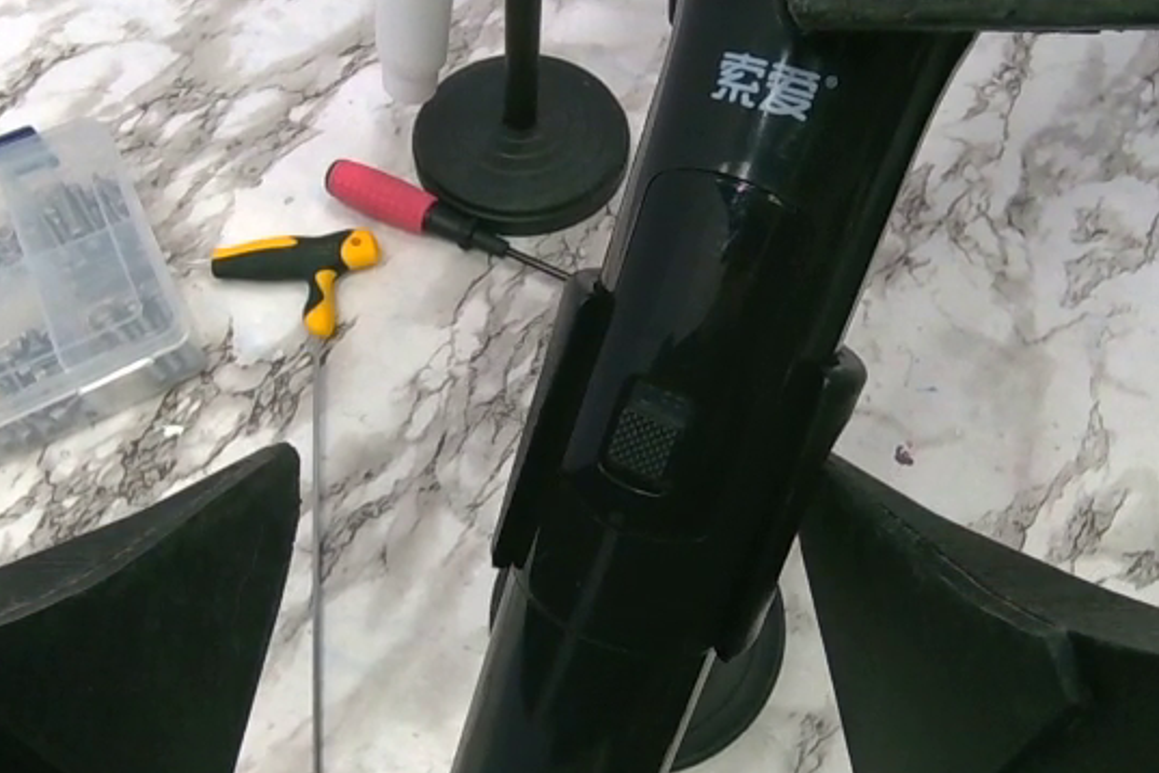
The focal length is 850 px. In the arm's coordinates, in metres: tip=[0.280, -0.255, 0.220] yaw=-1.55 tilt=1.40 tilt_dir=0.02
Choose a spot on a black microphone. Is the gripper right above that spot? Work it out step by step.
Black microphone: pixel (685, 374)
Spot straight below the gripper: (545, 469)
Gap right in the image ≈ 0.020 m
Gap up in the image ≈ -0.004 m
Image right, in the arm's axes = (cos(yaw), sin(yaw)) = (cos(-1.55), sin(-1.55)) = (0.021, -1.000)
Image up, in the arm's axes = (-sin(yaw), cos(yaw)) = (1.000, 0.021)
Move = gap right · image right + gap up · image up = 0.020 · (0.021, -1.000) + (-0.004) · (1.000, 0.021) = (-0.004, -0.020) m
New position = tip + move = (0.280, -0.255) + (-0.004, -0.020) = (0.276, -0.275) m
Length of the move = √((-0.004)² + (-0.020)²) = 0.02040 m
Lined up (within 0.02 m)? 0.02040 ≥ 0.02, so no
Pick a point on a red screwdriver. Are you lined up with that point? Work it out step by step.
Red screwdriver: pixel (393, 201)
Spot straight below the gripper: (545, 469)
Gap right in the image ≈ -0.086 m
Gap up in the image ≈ 0.213 m
Image right, in the arm's axes = (cos(yaw), sin(yaw)) = (cos(-1.55), sin(-1.55)) = (0.021, -1.000)
Image up, in the arm's axes = (-sin(yaw), cos(yaw)) = (1.000, 0.021)
Move = gap right · image right + gap up · image up = -0.086 · (0.021, -1.000) + 0.213 · (1.000, 0.021) = (0.211, 0.090) m
New position = tip + move = (0.280, -0.255) + (0.211, 0.090) = (0.491, -0.165) m
Length of the move = √(0.211² + 0.090²) = 0.229 m
Lined up (within 0.02 m)? 0.229 ≥ 0.02, so no
